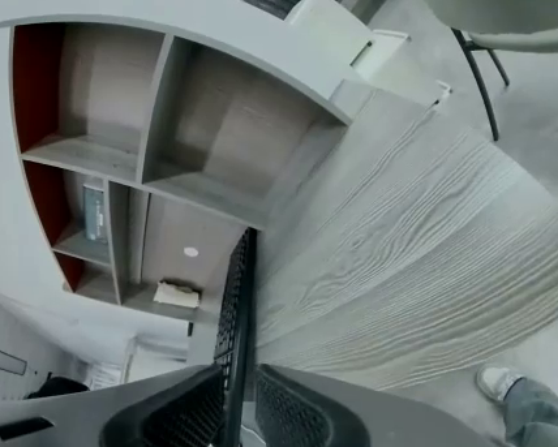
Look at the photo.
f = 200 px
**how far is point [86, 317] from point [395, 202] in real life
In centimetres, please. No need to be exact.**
175

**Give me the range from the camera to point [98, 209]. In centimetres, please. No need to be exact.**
35

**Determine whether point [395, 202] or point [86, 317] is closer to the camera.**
point [395, 202]

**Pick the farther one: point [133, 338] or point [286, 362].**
point [133, 338]

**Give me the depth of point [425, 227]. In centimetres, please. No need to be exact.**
16

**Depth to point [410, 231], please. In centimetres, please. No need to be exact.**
17

